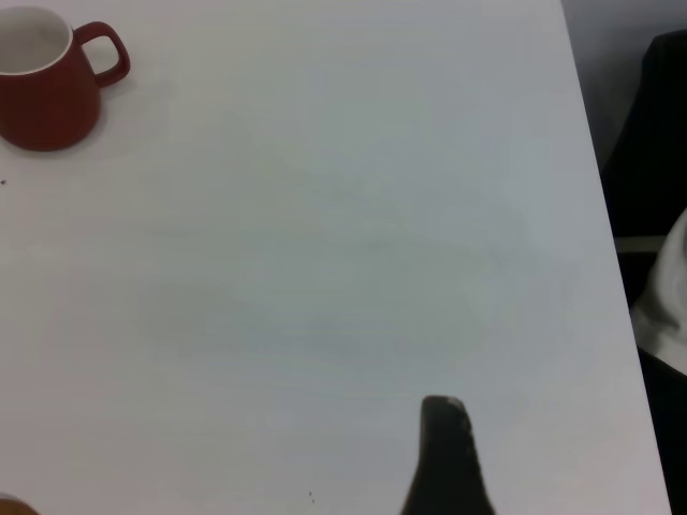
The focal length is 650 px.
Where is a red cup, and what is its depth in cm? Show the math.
Location: (50, 86)
Edges: (64, 21), (64, 146)
Size in the image = 146 − 21 = 125 px
Physical size ≈ 10.0 cm
Distance = focal length × physical size / size in the image = 650 × 10.0 / 125 = 52.0 cm
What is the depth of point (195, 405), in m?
0.465
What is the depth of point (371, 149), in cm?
59.5
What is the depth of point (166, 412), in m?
0.461
